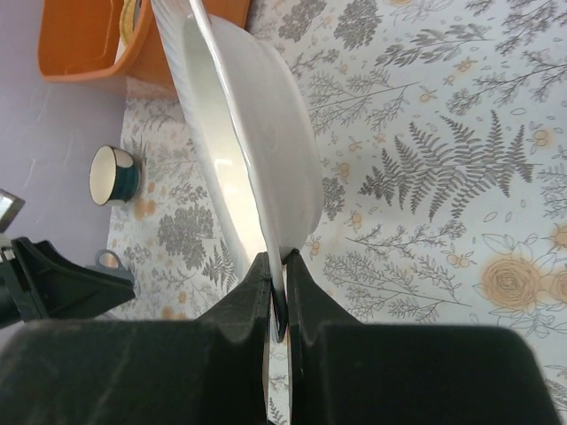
Input: How far back from the lens is the spot at column 343, row 164?
Output: 396 mm
Input: If I'm looking through this camera, how far away is the spot at column 420, row 204?
Output: 339 mm
Input: What is the true 3D distance from the spot at column 420, row 204 to the spot at column 343, row 164?
Output: 99 mm
Input: Now find how far the spot at column 347, row 282 is from the spot at column 292, row 122.
Output: 275 mm
Input: Quick one: how much further out is the spot at column 319, row 140 than the spot at column 292, row 122?
Output: 281 mm
Input: Tell me which of the spot at column 472, row 202 and the spot at column 151, row 77 sits nearer to the lens.
Output: the spot at column 472, row 202
